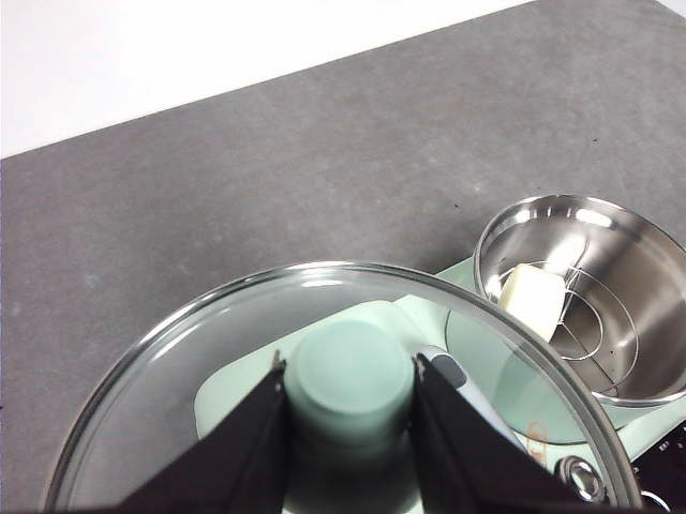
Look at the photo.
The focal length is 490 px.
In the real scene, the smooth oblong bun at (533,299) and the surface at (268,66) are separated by 459 mm, point to point.
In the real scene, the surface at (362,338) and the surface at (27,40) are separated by 505 mm, point to point.
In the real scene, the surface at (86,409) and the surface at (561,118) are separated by 634 mm, point to point.
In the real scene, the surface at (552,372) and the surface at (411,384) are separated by 86 mm, point to point.
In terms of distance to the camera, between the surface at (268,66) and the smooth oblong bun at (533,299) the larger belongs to the surface at (268,66).
